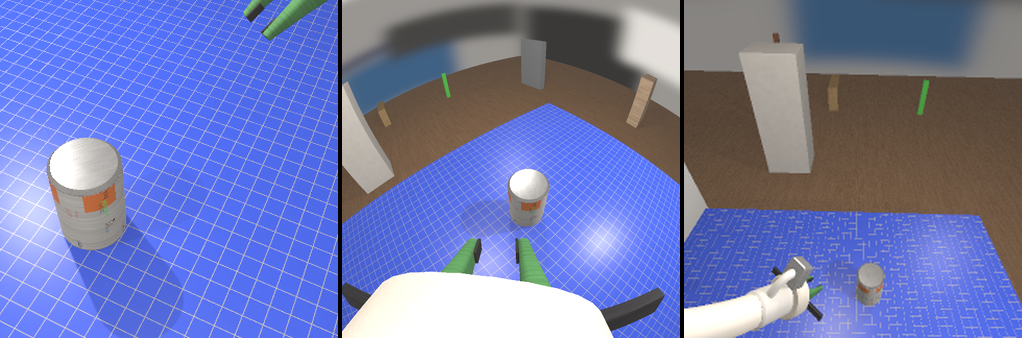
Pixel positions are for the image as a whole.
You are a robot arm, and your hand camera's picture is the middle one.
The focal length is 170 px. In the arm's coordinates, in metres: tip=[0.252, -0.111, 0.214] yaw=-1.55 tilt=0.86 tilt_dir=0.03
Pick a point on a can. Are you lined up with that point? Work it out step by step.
Can: pixel (527, 196)
Where the gripper would land if lowered vertically: (511, 279)
Gap right in the image ≈ 0.033 m
Gap up in the image ≈ 0.121 m
Image right, in the arm's axes = (cos(yaw), sin(yaw)) = (cos(-1.55), sin(-1.55)) = (0.021, -1.000)
Image up, in the arm's axes = (-sin(yaw), cos(yaw)) = (1.000, 0.021)
Move = gap right × image right + gap up × image up = 0.033 × (0.021, -1.000) + 0.121 × (1.000, 0.021) = (0.122, -0.030) m
New position = tip + move = (0.252, -0.111) + (0.122, -0.030) = (0.374, -0.141) m
Distance to move = √(0.122² + (-0.030)²) = 0.126 m
Lined up (within 0.02 m)? 0.126 ≥ 0.02, so no
